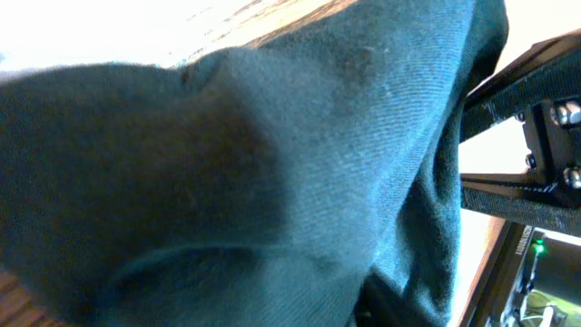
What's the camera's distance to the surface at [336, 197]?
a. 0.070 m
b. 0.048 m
a

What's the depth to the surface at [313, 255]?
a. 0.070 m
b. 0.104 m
a

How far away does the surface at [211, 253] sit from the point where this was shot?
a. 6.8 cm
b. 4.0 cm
a

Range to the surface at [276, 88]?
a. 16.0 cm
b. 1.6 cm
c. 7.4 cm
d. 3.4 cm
c

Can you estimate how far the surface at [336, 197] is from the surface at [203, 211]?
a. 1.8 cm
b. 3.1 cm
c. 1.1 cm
b

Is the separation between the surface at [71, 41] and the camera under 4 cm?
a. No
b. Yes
a

